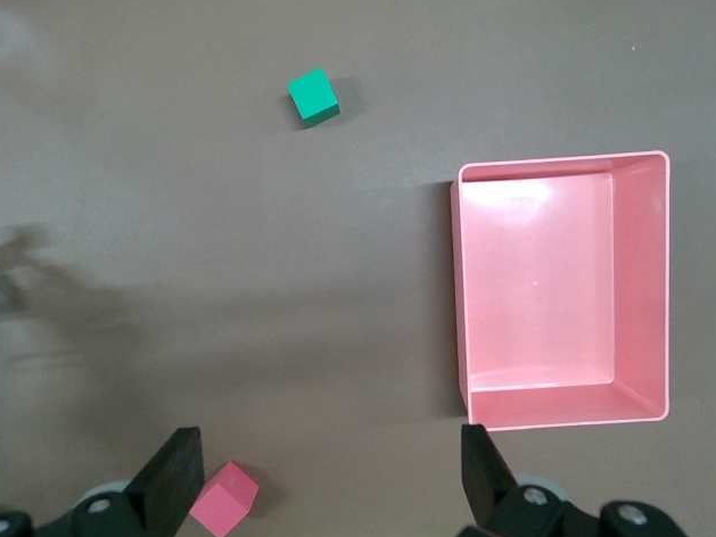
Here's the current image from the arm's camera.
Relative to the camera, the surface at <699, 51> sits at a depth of 57.8 cm.
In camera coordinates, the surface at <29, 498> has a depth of 65.9 cm.
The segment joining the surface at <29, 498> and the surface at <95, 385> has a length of 20.9 cm.
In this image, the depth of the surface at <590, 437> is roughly 63.3 cm.
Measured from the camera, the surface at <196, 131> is 60.4 cm away.
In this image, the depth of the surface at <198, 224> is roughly 61.6 cm.
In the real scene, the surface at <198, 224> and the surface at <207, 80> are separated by 19.6 cm, point to point.
